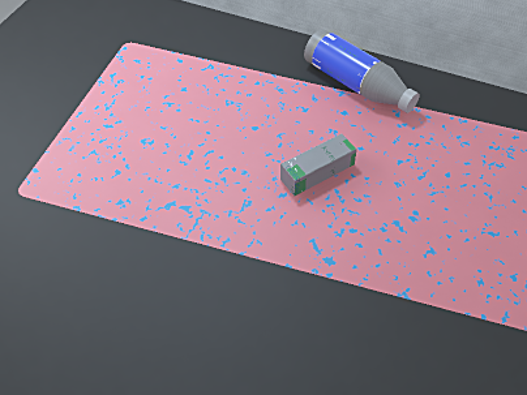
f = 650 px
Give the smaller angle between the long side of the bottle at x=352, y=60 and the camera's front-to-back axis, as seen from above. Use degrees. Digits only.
46
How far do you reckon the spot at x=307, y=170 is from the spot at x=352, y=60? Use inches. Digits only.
7
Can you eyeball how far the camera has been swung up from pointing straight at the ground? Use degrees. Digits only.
36
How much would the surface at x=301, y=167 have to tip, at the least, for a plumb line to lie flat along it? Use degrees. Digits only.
89
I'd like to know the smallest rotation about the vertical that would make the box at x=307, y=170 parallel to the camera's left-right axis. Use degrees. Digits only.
32
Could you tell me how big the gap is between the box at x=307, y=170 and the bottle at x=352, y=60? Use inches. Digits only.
3
